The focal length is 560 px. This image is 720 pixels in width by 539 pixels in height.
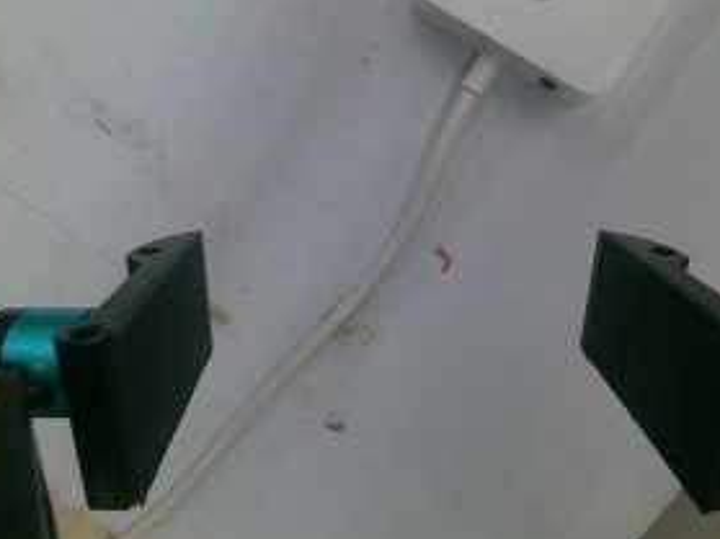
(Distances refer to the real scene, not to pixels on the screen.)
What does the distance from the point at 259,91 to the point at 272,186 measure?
0.044m

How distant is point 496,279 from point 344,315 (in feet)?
0.235

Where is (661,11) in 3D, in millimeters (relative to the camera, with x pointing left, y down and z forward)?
(-110, -94, 203)

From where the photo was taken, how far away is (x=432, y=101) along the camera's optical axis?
245 mm

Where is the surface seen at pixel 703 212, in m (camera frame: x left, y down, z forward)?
(-0.145, -0.024, 0.237)

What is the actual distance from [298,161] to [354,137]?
0.028 metres

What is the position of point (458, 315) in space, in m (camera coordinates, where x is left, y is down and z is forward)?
(-0.045, 0.021, 0.259)

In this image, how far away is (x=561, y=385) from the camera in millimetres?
257

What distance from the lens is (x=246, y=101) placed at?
0.842 feet

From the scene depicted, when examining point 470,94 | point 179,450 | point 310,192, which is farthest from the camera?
point 179,450

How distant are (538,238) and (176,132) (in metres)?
0.174

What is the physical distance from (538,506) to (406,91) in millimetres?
203

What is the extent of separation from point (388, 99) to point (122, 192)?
0.137 meters

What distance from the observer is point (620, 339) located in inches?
4.29

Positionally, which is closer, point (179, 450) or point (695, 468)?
point (695, 468)

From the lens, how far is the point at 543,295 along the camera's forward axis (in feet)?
0.827

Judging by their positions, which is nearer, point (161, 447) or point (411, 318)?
point (161, 447)

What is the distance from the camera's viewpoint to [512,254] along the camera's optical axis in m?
0.251

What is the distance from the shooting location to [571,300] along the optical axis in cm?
25.1

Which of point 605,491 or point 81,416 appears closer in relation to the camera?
point 81,416

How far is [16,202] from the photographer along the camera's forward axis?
0.928 feet

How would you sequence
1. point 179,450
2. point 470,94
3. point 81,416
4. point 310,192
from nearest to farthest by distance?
point 81,416, point 470,94, point 310,192, point 179,450

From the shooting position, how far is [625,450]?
0.257m
